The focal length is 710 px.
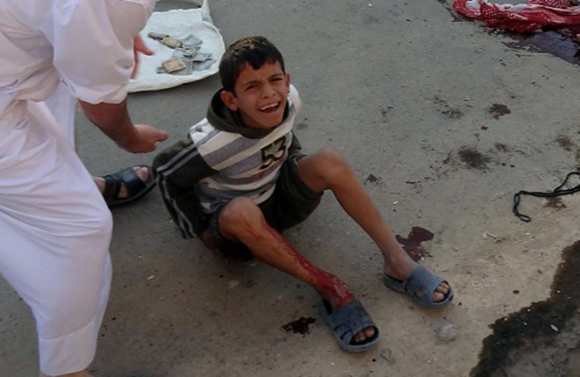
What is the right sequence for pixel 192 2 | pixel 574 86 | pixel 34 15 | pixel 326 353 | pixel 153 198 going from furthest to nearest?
pixel 192 2 > pixel 574 86 > pixel 153 198 > pixel 326 353 > pixel 34 15

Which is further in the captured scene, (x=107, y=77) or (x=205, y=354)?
(x=205, y=354)

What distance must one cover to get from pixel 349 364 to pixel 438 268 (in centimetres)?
46

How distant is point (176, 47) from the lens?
320 cm

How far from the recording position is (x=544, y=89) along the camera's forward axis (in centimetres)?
295

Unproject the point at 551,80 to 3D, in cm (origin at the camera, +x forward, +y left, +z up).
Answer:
(300, -110, 46)

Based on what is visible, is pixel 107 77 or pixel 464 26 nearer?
pixel 107 77

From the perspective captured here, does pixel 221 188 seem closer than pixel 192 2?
Yes

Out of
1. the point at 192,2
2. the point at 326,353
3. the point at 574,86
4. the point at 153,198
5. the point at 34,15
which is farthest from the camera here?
the point at 192,2

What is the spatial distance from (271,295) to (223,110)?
0.58 meters

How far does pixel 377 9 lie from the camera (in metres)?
3.49

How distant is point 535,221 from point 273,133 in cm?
97

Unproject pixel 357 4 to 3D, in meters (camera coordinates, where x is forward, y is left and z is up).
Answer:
(3.53, -0.33, 0.91)

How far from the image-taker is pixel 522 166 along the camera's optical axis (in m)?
2.59

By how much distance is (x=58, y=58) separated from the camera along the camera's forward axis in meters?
1.51

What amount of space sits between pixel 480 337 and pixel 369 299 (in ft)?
1.11

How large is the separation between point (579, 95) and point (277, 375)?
179cm

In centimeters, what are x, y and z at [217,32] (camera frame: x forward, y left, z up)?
(327, 33, 72)

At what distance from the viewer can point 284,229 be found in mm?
2318

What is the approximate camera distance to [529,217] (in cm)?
240

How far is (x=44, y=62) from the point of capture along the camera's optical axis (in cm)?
163

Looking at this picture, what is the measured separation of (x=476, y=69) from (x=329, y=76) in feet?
2.08

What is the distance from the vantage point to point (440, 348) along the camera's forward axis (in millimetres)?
2014
